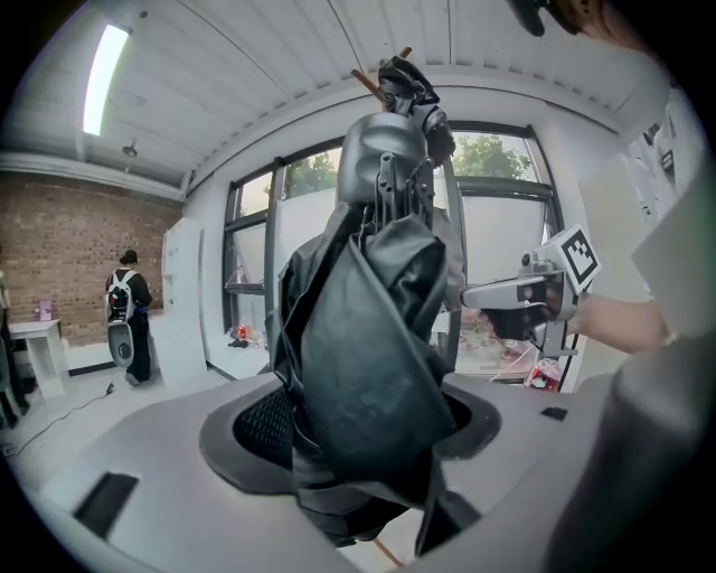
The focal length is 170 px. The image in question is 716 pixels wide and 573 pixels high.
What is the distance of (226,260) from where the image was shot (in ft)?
6.153

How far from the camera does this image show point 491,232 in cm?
105.9

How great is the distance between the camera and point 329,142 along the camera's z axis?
1.410 m

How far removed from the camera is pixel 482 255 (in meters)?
1.095

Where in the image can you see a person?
(126,315)

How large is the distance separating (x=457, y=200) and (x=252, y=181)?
2.359 m

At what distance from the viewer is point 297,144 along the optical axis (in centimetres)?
143.1

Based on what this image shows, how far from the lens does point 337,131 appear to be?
4.248 feet

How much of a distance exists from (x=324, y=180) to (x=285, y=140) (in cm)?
64.7

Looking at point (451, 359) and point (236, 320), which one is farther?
point (236, 320)

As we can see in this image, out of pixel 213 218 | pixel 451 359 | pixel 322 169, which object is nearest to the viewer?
pixel 451 359

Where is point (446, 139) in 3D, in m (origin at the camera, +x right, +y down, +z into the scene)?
(0.120, -0.195, 0.165)

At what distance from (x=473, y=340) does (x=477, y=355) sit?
149 millimetres

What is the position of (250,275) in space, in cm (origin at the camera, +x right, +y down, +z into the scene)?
(-125.9, -12.7, 181.6)

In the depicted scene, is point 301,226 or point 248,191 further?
point 248,191

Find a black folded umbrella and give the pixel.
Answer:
(369, 326)

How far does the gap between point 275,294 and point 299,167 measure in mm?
1421

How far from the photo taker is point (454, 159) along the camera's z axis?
109.3 centimetres

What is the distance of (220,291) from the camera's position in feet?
6.051
